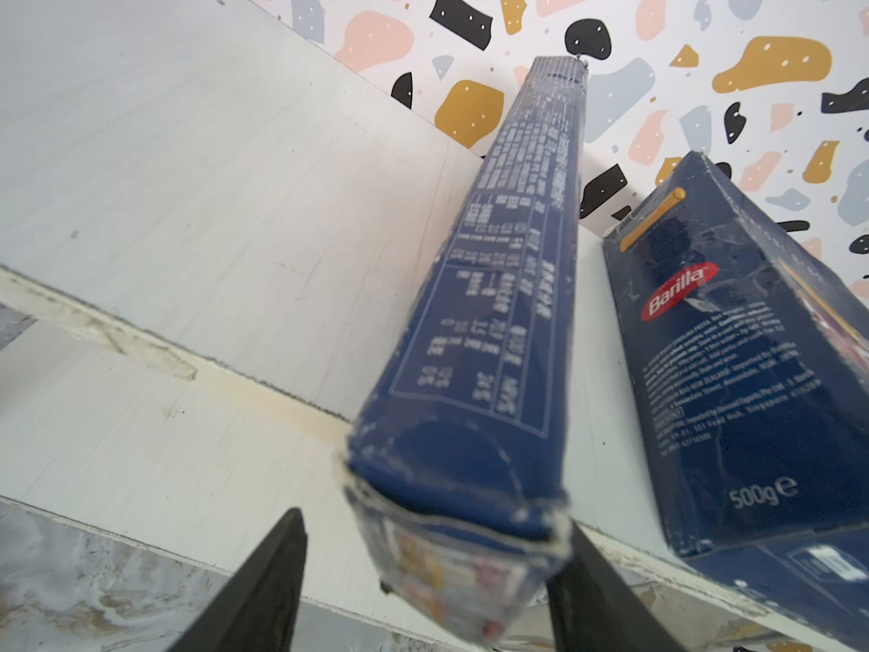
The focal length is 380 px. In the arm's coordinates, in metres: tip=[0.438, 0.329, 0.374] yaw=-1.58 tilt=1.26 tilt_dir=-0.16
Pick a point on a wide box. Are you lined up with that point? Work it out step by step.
Wide box: pixel (810, 437)
Spot straight below the gripper: (420, 526)
Gap right in the image ≈ 0.106 m
Gap up in the image ≈ 0.023 m
Image right, in the arm's axes = (cos(yaw), sin(yaw)) = (cos(-1.58), sin(-1.58)) = (-0.009, -1.000)
Image up, in the arm's axes = (-sin(yaw), cos(yaw)) = (1.000, -0.009)
Move = gap right × image right + gap up × image up = 0.106 × (-0.009, -1.000) + 0.023 × (1.000, -0.009) = (0.022, -0.106) m
Target = tip + move = (0.438, 0.329) + (0.022, -0.106) = (0.460, 0.223) m
Length of the move = √(0.022² + (-0.106)²) = 0.108 m
Lined up (within 0.02 m)? 0.108 ≥ 0.02, so no
